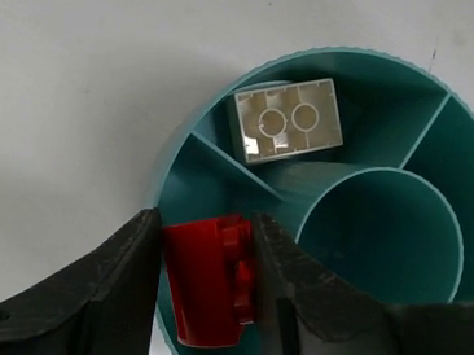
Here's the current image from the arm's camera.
What displacement of the glossy red brick at 205,294, in camera-frame left/right, up/down and forward/back, would make it coincide with the pale lilac brick at 289,119?
Answer: right 36 millimeters, up 57 millimeters, forward 91 millimeters
Is the pale lilac brick at 289,119 more than 10 millimeters wide from edge to edge? True or false?
Answer: true
